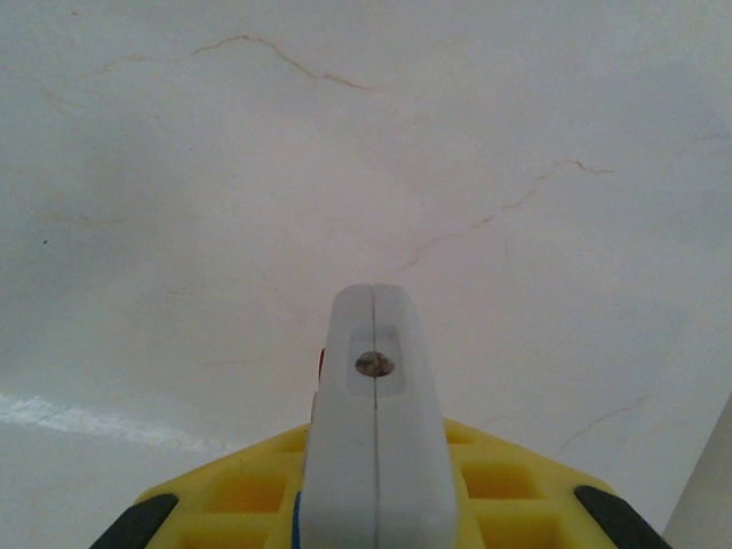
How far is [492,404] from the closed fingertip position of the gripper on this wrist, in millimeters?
293

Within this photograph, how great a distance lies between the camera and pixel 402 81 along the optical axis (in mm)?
255

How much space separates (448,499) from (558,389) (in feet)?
1.276

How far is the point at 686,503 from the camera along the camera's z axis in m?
0.627

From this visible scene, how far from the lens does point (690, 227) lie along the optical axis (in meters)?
0.435

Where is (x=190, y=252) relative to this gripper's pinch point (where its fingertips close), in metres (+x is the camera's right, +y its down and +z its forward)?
(-0.090, -0.046, 0.131)

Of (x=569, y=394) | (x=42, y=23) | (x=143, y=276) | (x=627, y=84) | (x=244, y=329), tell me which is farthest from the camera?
(x=569, y=394)

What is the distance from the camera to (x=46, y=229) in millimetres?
194

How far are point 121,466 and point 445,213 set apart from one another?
235 millimetres

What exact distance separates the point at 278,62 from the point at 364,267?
121 mm

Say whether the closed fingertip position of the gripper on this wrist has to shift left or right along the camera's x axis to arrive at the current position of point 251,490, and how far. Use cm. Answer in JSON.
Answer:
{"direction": "left", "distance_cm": 2.0}

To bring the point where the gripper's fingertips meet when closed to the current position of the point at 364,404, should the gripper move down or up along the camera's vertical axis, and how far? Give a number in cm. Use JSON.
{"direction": "up", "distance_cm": 1.7}

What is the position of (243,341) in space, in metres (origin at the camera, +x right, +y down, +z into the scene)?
(-0.068, 0.037, 0.249)

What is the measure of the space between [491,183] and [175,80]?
0.201m

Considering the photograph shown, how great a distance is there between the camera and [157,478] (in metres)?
0.245

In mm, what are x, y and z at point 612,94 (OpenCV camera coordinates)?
(187, -136, 338)

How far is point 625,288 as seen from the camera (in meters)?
0.408

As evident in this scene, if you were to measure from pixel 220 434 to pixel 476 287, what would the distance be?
0.192 metres

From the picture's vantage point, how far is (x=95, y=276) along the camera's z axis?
207 millimetres

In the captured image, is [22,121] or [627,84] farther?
[627,84]

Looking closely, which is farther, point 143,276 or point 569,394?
point 569,394

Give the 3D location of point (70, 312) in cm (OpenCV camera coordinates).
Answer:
(-13.7, 1.8, 20.6)

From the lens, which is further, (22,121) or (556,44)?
(556,44)

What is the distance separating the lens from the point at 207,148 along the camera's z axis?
21.6 centimetres

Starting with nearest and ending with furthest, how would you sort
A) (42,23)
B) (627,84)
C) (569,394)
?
1. (42,23)
2. (627,84)
3. (569,394)

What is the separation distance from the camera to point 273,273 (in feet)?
0.811

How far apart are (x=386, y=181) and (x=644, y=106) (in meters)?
0.246
